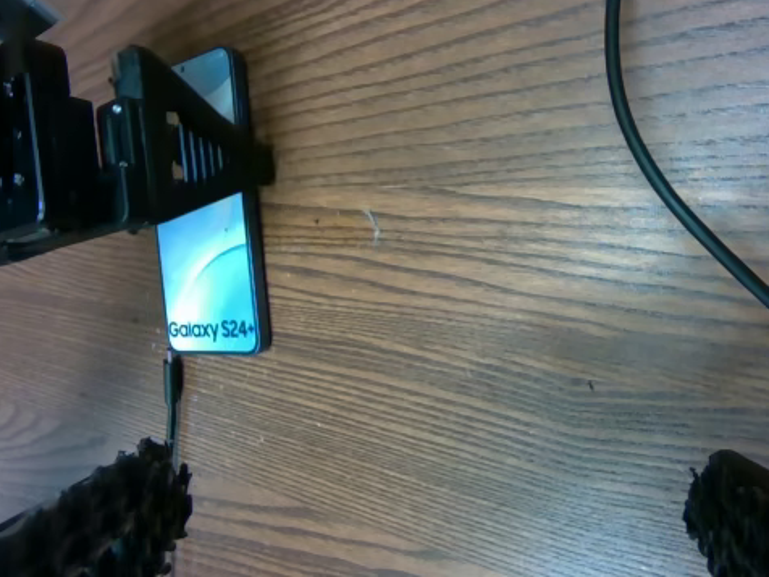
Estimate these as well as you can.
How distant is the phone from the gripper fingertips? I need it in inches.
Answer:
8.9 inches in a straight line.
